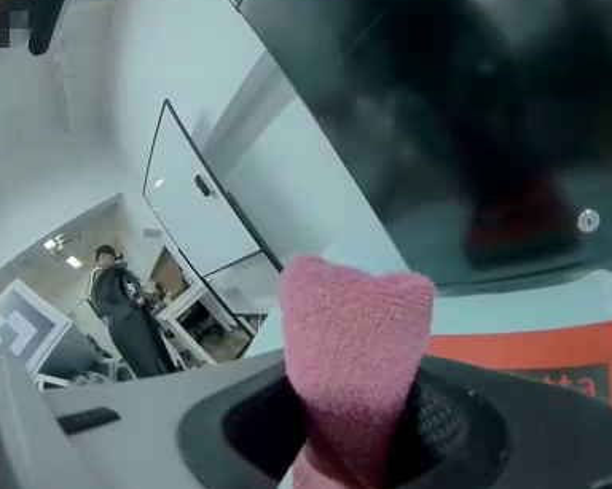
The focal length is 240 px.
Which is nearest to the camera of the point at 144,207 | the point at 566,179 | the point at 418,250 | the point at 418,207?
the point at 566,179

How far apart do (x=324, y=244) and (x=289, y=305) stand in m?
1.24

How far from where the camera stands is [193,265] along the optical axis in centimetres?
202.2

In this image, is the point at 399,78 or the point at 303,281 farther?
the point at 399,78

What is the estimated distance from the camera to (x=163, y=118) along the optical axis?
108.5 centimetres

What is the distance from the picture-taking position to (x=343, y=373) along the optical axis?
66mm

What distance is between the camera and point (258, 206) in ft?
4.86

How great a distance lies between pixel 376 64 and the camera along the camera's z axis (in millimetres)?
166

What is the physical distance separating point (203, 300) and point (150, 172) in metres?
1.82

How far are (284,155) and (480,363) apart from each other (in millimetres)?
1144

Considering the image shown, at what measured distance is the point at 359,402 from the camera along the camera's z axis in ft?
0.22

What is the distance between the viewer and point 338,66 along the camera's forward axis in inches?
7.40

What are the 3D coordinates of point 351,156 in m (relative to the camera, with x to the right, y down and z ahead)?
(0.047, -0.094, 0.243)

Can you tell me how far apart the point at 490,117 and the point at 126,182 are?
336.4 cm

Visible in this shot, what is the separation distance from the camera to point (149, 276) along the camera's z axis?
3573 millimetres

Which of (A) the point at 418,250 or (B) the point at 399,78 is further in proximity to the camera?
(A) the point at 418,250

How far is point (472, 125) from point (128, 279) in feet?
3.75

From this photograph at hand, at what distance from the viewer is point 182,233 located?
176.2 cm

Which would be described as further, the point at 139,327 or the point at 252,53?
the point at 139,327

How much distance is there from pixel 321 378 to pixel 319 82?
0.25 metres

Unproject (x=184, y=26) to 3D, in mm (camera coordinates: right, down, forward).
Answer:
(-636, -1023, 864)

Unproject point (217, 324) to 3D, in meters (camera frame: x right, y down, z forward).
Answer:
(-1.211, 1.079, 3.200)

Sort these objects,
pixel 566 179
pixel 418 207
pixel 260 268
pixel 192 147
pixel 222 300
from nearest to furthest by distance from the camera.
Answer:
1. pixel 566 179
2. pixel 418 207
3. pixel 192 147
4. pixel 260 268
5. pixel 222 300
